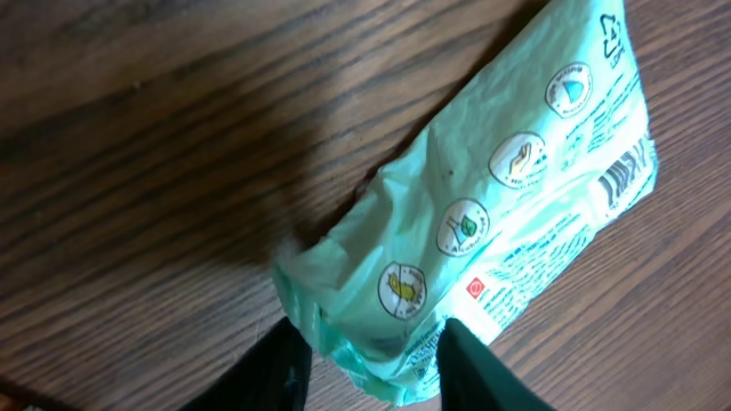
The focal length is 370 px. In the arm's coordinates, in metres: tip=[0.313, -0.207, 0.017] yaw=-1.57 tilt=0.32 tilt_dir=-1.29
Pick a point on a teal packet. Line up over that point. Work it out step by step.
Teal packet: pixel (527, 166)
Spot straight below the gripper: (363, 337)
Gap right in the picture ≈ 0.042 m
Gap up in the picture ≈ 0.042 m
Picture right, in the arm's axes = (cos(yaw), sin(yaw)) = (cos(-1.57), sin(-1.57)) = (0.001, -1.000)
Picture up, in the arm's axes = (-sin(yaw), cos(yaw)) = (1.000, 0.001)
Move = gap right * picture right + gap up * picture up = 0.042 * (0.001, -1.000) + 0.042 * (1.000, 0.001) = (0.042, -0.042) m
New position = tip + move = (0.313, -0.207) + (0.042, -0.042) = (0.355, -0.249) m
Distance to move = sqrt(0.042^2 + (-0.042)^2) = 0.059 m
Lined up before the move (within 0.02 m)? 0.059 >= 0.02, so no
